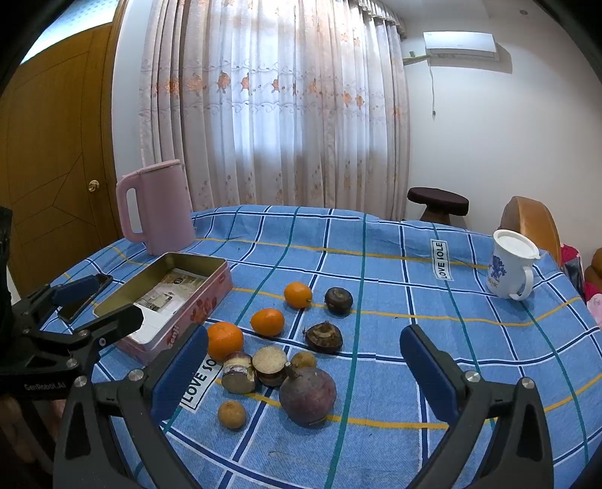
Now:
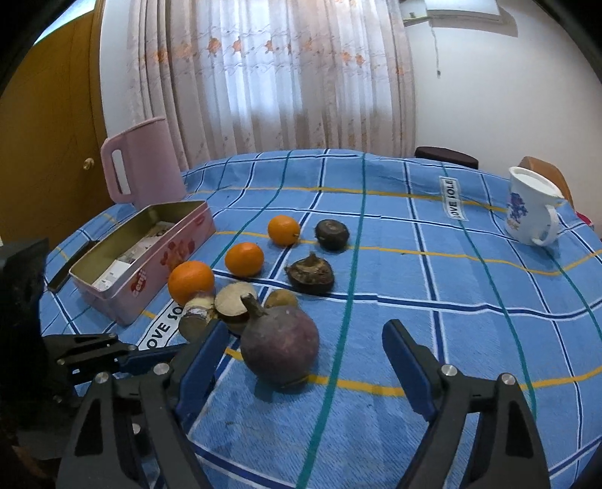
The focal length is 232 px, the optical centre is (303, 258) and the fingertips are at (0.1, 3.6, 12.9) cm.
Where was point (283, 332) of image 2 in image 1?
[315, 389]
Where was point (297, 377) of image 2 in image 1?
[320, 418]
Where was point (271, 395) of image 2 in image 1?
[300, 430]
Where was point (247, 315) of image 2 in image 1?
[282, 374]
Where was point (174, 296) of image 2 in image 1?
[212, 353]
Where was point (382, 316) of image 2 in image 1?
[379, 371]
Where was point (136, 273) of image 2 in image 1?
[171, 328]
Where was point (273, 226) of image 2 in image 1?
[289, 291]
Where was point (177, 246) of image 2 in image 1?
[203, 303]
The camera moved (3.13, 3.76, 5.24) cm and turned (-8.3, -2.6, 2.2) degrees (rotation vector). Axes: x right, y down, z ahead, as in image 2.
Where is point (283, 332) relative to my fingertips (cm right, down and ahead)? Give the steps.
Match in image 1: (315, 389)
Lens distortion: too large to triangulate
Depth ≈ 12.2 cm
Right of the camera = (x − centre x) × depth ÷ focal length = (283 − 303) × 12.2 ÷ 232 = -1.1 cm
Down from the camera = (y − centre y) × depth ÷ focal length = (332 − 258) × 12.2 ÷ 232 = 3.9 cm
Offset = (right, down, depth) − fingertips = (-1.1, 3.9, 12.2) − (0.1, 3.6, 12.9) = (-1.2, 0.3, -0.7) cm
Would the fingertips close on that exact spot? yes
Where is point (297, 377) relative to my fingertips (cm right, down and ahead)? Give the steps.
Match in image 1: (320, 418)
Lens distortion: too large to triangulate
Depth ≈ 12.5 cm
Right of the camera ≈ -0.4 cm
Down from the camera ≈ 7.1 cm
Offset = (right, down, depth) − fingertips = (-0.4, 7.1, 12.5) − (0.1, 3.6, 12.9) = (-0.5, 3.5, -0.4) cm
Would the fingertips close on that exact spot? no
